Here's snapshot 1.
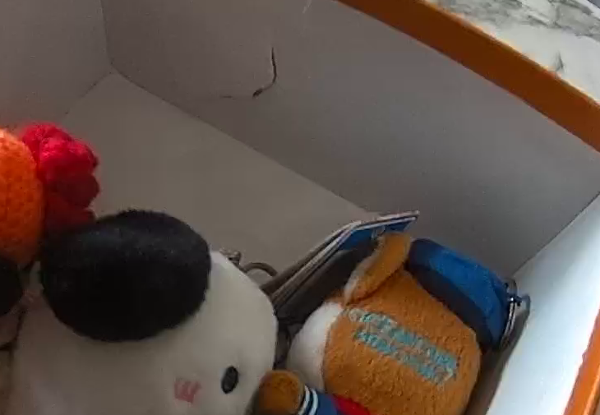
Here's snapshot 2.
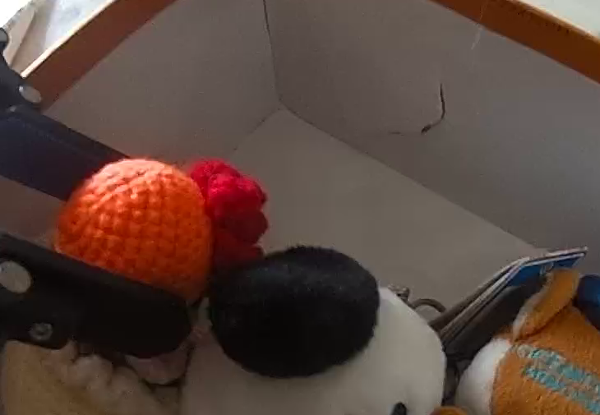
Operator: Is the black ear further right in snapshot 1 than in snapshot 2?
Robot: no
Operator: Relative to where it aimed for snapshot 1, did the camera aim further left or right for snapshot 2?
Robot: left
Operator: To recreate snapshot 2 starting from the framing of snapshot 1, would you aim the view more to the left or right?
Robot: left
